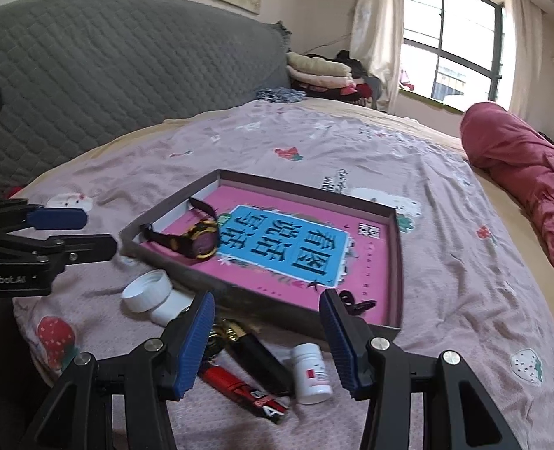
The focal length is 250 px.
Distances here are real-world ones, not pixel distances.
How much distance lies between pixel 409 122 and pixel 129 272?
5.586 feet

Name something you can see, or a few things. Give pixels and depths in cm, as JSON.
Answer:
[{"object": "small white bottle", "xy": [311, 372], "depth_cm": 16.3}]

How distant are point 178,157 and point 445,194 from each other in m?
0.62

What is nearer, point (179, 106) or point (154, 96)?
point (154, 96)

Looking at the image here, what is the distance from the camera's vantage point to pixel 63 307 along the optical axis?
18.3 centimetres

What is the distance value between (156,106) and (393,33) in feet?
8.33

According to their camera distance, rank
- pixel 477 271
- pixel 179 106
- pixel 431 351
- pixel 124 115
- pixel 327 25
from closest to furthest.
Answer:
pixel 431 351, pixel 477 271, pixel 124 115, pixel 179 106, pixel 327 25

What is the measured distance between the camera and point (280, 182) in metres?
0.40

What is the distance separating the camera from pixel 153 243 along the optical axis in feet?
0.93

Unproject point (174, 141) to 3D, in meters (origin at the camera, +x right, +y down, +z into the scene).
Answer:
(-0.267, -0.220, 0.601)

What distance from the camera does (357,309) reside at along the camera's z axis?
205mm

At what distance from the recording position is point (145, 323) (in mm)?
202

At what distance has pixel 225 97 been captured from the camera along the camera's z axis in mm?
1127

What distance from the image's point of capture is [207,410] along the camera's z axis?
0.14 meters

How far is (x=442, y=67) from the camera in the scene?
2.35 meters

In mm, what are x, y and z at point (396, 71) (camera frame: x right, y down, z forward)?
(1254, -1606, 2070)

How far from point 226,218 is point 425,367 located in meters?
0.31

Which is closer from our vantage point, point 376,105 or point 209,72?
point 209,72
